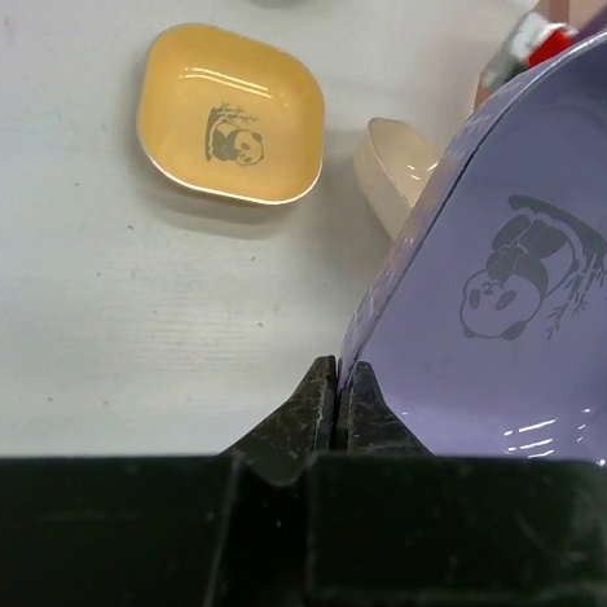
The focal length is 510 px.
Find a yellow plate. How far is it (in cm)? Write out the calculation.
Position in the image: (232, 110)
Opposite edges: (141, 94), (321, 133)
Apparent size = √((321 − 141)² + (133 − 94)²) = 184 px
Real size ≈ 14.2 cm
Depth = focal length × real size ÷ apparent size = 510 × 14.2 ÷ 184 = 39.4 cm
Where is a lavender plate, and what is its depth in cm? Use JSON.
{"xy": [585, 271], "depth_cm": 17.4}
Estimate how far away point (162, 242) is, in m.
0.39
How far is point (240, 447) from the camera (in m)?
0.08
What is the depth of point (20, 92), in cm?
36.7
